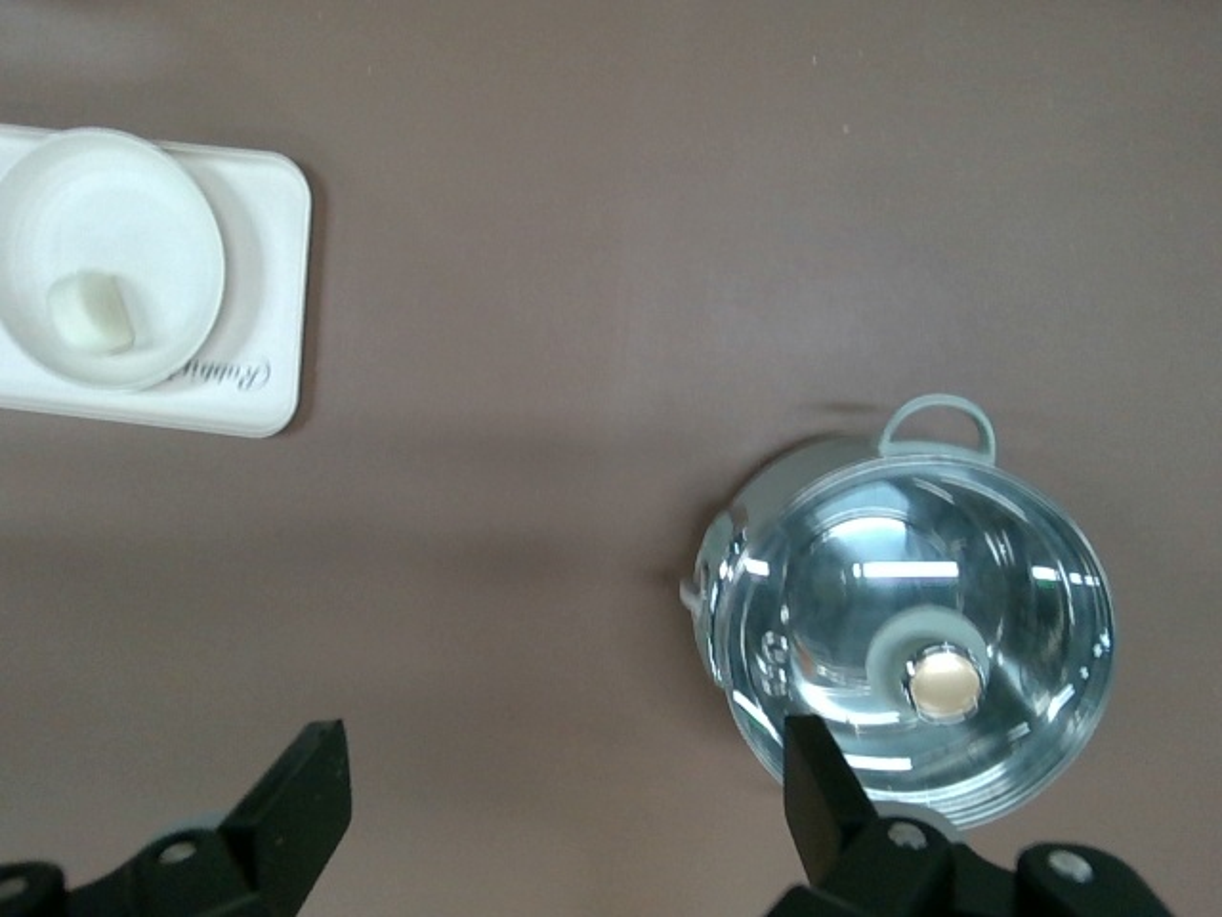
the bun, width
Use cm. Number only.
5.9

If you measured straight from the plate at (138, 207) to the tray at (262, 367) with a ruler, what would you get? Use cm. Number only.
16.2

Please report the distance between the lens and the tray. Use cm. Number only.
59.6

